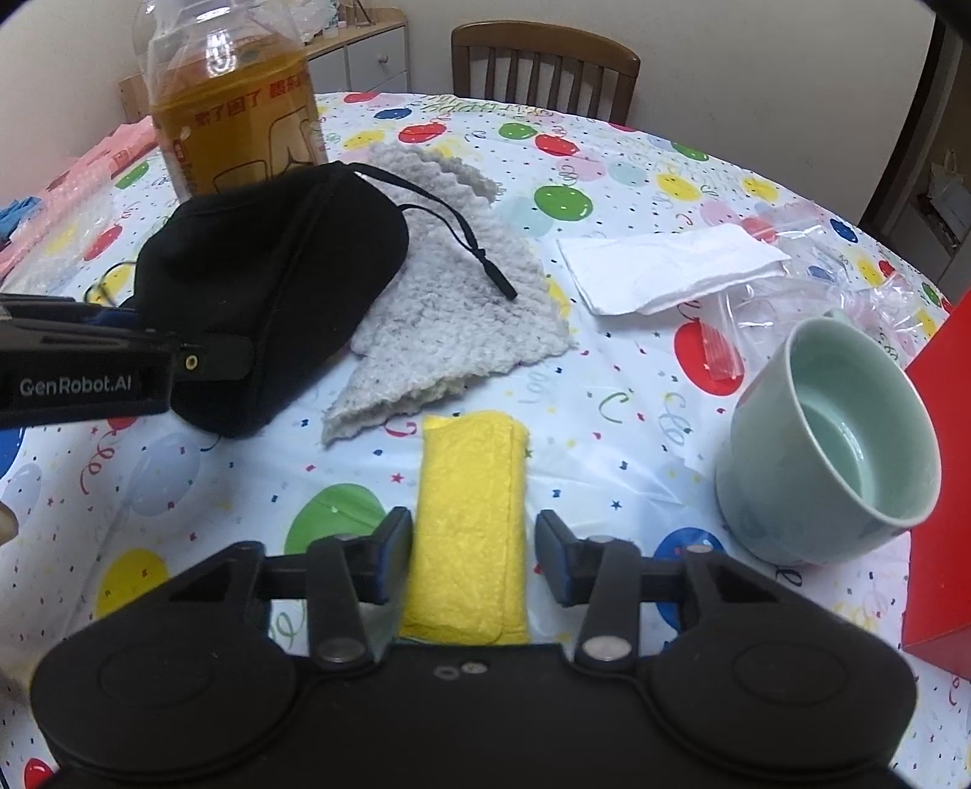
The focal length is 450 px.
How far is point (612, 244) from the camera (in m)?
0.258
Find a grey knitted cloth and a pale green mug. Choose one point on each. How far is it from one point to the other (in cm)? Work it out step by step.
Grey knitted cloth: at (440, 327), depth ≈ 19.4 cm
Pale green mug: at (827, 486), depth ≈ 10.3 cm
Difference in the image plane ≈ 13.4 cm
Depth difference = 19.4 − 10.3 = 9.1 cm
Distance = √(difference in the image plane² + depth difference²) = √(13.4² + 9.1²) = 16.2 cm
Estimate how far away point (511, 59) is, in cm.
81.8
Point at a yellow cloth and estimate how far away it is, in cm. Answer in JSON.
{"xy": [466, 579], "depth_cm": 13.6}
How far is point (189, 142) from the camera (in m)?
0.111
